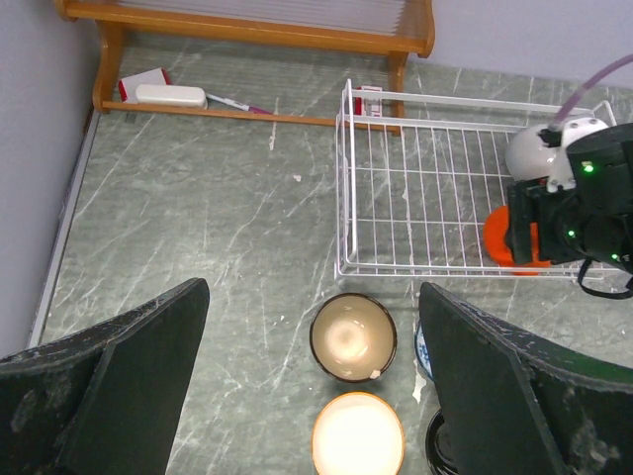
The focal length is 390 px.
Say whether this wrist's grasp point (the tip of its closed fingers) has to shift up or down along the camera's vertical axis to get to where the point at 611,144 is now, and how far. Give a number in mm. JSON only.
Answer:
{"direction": "up", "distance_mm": 94}

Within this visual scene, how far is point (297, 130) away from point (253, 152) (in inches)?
3.35

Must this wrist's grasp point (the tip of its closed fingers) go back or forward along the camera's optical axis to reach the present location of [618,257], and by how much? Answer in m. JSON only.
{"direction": "forward", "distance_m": 0.180}

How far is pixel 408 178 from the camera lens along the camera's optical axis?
64.5cm

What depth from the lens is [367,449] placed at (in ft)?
1.573

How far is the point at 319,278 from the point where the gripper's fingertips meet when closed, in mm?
422

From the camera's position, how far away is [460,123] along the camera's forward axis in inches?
26.72

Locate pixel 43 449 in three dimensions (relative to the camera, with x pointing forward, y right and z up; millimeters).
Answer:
(70, -50, -39)

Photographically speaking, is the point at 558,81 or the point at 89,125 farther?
the point at 558,81

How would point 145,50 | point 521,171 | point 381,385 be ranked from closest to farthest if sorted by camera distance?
point 381,385 < point 521,171 < point 145,50

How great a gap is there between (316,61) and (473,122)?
0.307m

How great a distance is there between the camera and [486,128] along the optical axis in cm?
69.2

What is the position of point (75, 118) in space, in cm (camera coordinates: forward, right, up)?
(60.3, -37.8, 19.2)

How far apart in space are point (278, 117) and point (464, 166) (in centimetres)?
32.9

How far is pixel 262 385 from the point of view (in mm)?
512

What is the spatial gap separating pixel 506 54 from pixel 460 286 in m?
0.454

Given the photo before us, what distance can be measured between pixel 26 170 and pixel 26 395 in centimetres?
55.4

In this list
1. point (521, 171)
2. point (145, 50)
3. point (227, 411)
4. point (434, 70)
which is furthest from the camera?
point (434, 70)

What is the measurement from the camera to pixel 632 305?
2.018 ft

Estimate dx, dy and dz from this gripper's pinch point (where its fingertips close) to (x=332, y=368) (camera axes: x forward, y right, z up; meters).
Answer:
(0.344, 0.021, -0.145)

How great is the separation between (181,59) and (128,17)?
0.169 meters

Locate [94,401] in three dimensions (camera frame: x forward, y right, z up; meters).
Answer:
(0.083, -0.048, -0.035)

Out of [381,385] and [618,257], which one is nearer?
[618,257]

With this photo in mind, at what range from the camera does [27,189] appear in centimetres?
50.2

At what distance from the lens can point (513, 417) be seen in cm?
6.9

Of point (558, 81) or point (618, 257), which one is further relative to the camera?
point (558, 81)

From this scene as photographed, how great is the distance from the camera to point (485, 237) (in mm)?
573
